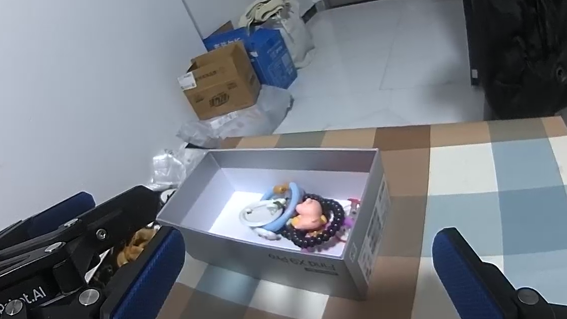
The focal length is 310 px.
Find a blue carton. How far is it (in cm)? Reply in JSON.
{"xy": [269, 55], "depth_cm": 134.3}
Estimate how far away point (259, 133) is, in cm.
114.9
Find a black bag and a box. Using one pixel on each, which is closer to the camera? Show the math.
Black bag: pixel (527, 18), depth ≈ 31.5 cm
Box: pixel (221, 83), depth ≈ 112.4 cm
Comparison: 31.5 < 112.4
Answer: black bag
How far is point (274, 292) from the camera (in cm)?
22.7
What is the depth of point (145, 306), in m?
0.063
